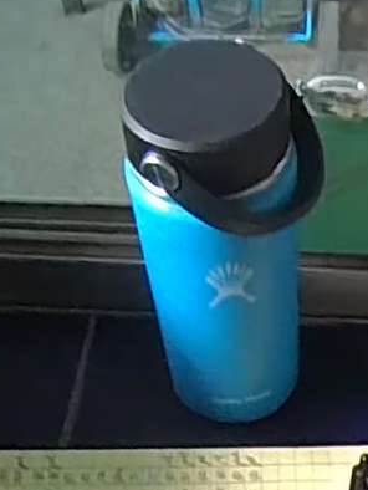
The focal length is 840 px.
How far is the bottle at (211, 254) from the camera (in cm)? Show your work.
Edges: (218, 40), (235, 423)
Actual size ≈ 18.0 cm
Size in pixels = √((235 − 218)² + (423 − 40)²) = 383 px
Distance = focal length × actual size / size in pixels = 840 × 18.0 / 383 = 39.5 cm
